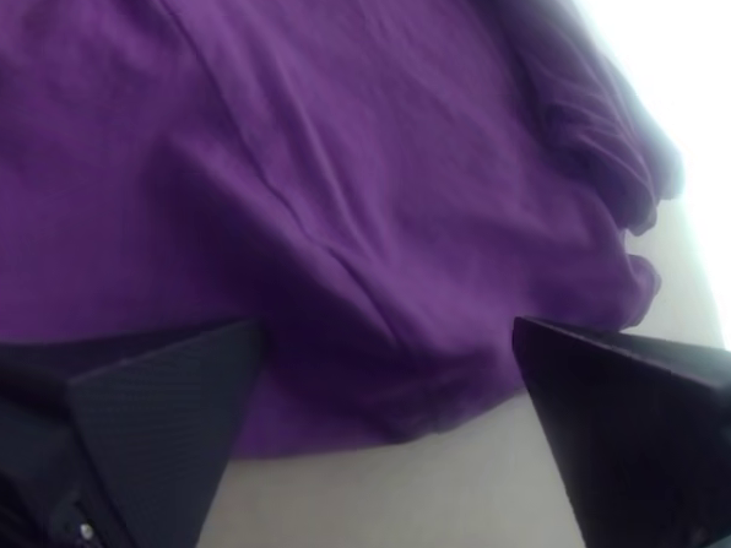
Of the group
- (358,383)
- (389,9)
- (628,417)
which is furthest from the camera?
(389,9)

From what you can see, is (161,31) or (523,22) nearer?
(161,31)

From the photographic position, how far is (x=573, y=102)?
0.611 feet

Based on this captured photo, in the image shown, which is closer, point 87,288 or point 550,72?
point 87,288

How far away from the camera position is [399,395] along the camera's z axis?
13.2 centimetres

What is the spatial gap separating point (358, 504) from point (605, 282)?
13.7cm

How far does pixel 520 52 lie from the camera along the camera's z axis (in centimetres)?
20.2

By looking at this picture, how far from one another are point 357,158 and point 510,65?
12.5 centimetres

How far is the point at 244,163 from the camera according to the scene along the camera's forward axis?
11.6 cm

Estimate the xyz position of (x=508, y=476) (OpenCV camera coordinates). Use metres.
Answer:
(0.059, 0.089, 0.159)

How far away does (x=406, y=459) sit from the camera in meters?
0.139

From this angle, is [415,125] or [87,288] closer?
[87,288]

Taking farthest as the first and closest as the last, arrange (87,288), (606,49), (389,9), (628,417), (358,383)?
(606,49) > (389,9) > (358,383) > (87,288) > (628,417)

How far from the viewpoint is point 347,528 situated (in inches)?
4.86

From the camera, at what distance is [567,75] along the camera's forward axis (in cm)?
19.1

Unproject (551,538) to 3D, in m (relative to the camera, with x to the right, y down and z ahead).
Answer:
(0.088, 0.137, 0.166)

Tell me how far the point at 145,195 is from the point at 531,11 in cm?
22.4

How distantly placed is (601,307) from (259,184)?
0.489ft

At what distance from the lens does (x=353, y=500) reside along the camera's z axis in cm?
12.7

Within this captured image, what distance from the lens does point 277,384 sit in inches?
4.74

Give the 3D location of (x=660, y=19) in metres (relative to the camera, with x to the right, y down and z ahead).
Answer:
(0.365, -0.306, 0.354)

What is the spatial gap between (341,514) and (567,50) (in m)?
0.247

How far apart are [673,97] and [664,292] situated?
0.310m
